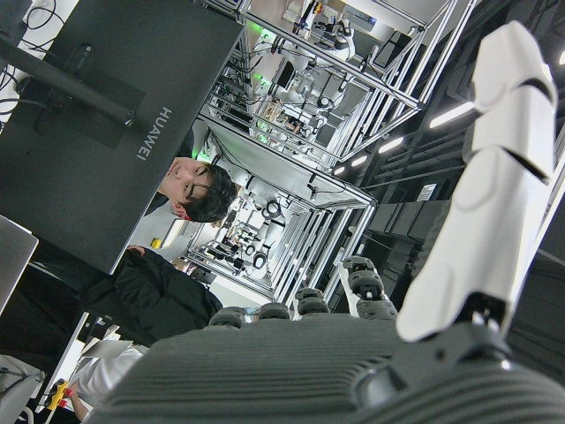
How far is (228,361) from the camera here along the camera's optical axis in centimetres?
9.0

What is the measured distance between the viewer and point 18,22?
762 millimetres

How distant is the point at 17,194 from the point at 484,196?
0.87 meters

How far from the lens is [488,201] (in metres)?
0.08

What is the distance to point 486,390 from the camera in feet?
0.22

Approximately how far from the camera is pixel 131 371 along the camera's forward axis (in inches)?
3.53

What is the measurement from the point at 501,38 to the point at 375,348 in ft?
0.28

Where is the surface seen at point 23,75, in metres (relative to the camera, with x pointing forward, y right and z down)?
(0.845, -0.540, -0.290)

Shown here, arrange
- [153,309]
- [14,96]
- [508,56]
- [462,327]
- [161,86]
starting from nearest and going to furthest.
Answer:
1. [462,327]
2. [508,56]
3. [161,86]
4. [14,96]
5. [153,309]

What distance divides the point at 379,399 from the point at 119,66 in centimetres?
82.8

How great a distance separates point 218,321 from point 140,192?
647 millimetres

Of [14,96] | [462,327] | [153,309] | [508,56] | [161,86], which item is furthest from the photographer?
[153,309]

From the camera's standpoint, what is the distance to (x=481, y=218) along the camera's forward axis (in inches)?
3.23

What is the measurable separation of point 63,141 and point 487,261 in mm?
832

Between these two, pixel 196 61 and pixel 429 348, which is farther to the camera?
pixel 196 61

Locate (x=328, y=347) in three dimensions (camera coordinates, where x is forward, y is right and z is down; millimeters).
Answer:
(94, 10, 30)

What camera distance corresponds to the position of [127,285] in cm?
131.5

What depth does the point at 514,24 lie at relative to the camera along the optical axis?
0.11 m

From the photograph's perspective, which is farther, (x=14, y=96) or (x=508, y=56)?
(x=14, y=96)

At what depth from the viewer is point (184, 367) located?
88 millimetres

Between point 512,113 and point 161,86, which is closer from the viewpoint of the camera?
point 512,113

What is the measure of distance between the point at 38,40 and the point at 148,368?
3.286 ft

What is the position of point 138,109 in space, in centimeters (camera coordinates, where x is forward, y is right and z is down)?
(76.0, -27.0, -19.5)
